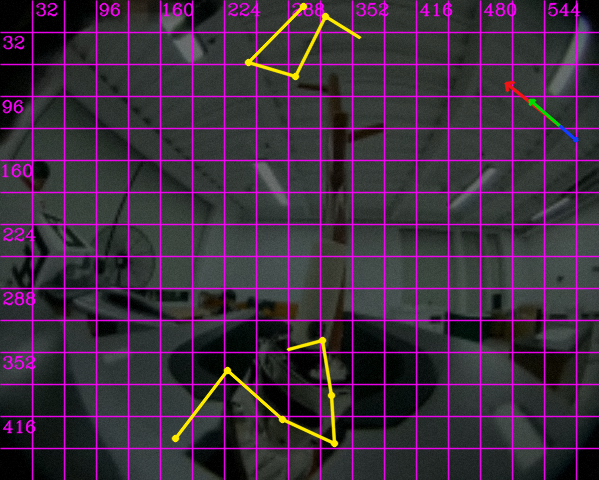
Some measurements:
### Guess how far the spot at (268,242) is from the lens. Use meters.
3.73 m, roughly.

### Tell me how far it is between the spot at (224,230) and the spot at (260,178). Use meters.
About 1.58 m apart.

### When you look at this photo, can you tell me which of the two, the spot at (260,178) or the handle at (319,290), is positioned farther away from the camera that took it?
The spot at (260,178) is deeper.

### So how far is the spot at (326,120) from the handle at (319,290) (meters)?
I'd say 1.94 m.

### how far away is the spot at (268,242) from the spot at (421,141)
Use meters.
Approximately 3.48 m.

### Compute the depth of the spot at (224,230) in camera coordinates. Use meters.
I'd say 3.44 m.

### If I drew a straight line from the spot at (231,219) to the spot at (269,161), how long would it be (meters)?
I get 2.30 m.

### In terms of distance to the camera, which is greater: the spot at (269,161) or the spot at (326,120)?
Probably the spot at (269,161).

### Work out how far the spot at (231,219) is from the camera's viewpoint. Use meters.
Maybe 3.65 m.

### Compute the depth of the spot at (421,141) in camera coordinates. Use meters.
It's 1.41 m away.

